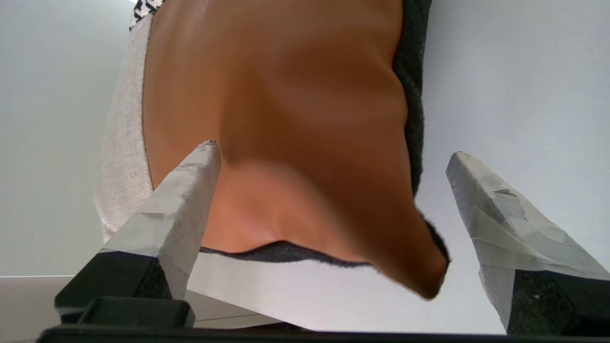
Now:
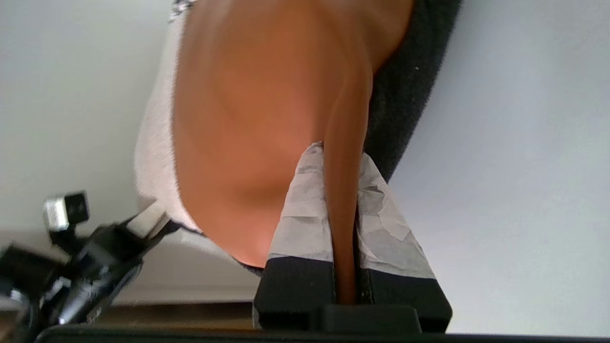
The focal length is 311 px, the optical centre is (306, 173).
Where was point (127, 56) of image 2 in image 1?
[76, 63]
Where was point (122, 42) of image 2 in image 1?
[70, 46]
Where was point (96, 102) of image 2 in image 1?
[39, 113]
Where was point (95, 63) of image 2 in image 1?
[36, 69]
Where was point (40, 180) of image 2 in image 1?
out of view
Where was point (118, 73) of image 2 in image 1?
[66, 80]
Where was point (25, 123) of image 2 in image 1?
out of view
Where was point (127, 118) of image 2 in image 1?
[78, 131]
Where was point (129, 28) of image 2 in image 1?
[78, 32]
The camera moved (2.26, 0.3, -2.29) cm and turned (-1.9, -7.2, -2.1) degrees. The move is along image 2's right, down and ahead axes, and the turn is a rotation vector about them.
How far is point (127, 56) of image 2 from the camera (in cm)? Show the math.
Match in image 1: (76, 63)
Lens distortion: small
Corrected for the turn = (76, 63) rotated by (1.9, 7.2, 2.1) degrees = (133, 53)
Disparity in x = 133 - 127 = 6 px, too small to triangulate
Estimated depth ≈ 52.5 cm
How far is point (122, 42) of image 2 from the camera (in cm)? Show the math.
Match in image 1: (70, 46)
Lens distortion: small
Corrected for the turn = (70, 46) rotated by (1.9, 7.2, 2.1) degrees = (128, 37)
Disparity in x = 128 - 122 = 6 px, too small to triangulate
Estimated depth ≈ 52.0 cm
